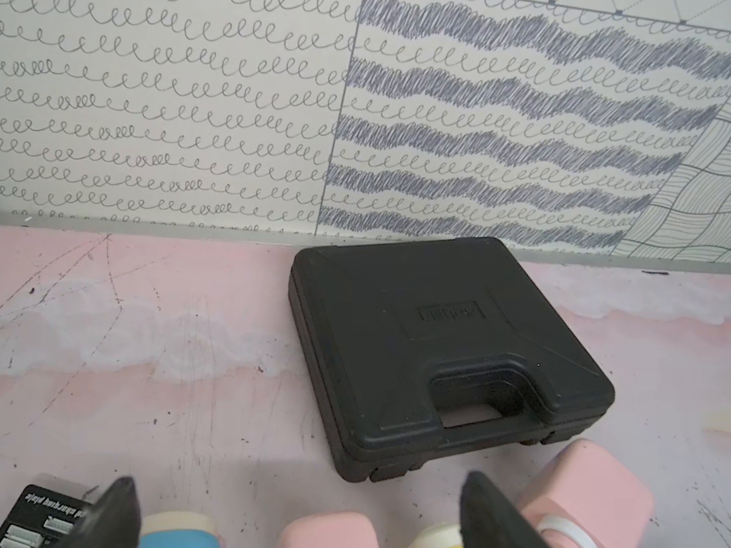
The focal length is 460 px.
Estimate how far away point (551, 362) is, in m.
0.375
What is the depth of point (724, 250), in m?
0.636
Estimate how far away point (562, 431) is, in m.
0.369
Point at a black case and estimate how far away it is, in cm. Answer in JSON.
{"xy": [429, 328], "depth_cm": 38.2}
